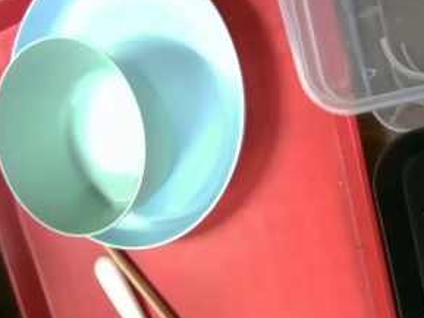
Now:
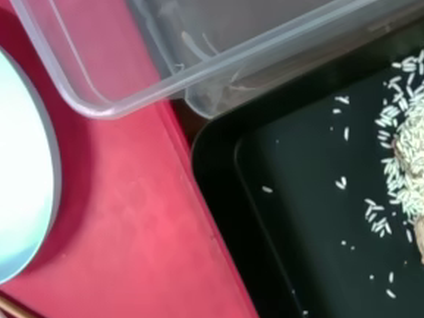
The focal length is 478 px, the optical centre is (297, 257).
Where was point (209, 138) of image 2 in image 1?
[397, 149]
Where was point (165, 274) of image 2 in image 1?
[297, 275]
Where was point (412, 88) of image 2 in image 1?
out of view
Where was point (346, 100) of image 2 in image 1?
out of view
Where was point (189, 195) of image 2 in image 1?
[345, 201]
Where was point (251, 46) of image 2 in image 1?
out of view
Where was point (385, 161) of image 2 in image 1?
out of view
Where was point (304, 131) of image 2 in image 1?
out of view
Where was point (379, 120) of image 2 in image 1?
out of view
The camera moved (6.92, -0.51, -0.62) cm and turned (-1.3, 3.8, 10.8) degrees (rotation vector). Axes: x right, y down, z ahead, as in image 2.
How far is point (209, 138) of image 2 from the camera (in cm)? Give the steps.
In image 1: (397, 149)
Lens distortion: small
Without the rotation = (397, 149) rotated by (1.3, -3.8, -10.8) degrees = (342, 125)
Shift in x = 342 − 209 = 133 px
Pixels from centre = 342 − 297 = 45 px
Depth = (focal length × move right − pixels from centre × move ahead) ÷ shift = (478 × 6.92 − 45 × (-0.62)) ÷ 133 = (3307.76 − (-27.9)) ÷ 133 = 3335.66 ÷ 133 = 25.1 cm
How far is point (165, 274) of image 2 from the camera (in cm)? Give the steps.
In image 1: (297, 275)
Lens distortion: small
Without the rotation = (297, 275) rotated by (1.3, -3.8, -10.8) degrees = (268, 267)
Shift in x = 268 − 165 = 103 px
Pixels from centre = 268 − 297 = -29 px
Depth = (focal length × move right − pixels from centre × move ahead) ÷ shift = (478 × 6.92 − (-29) × (-0.62)) ÷ 103 = (3307.76 − 17.98) ÷ 103 = 3289.78 ÷ 103 = 31.9 cm
